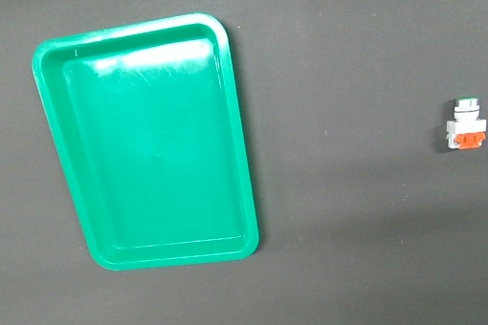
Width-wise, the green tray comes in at 263 mm.
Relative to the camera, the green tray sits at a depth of 512 mm.
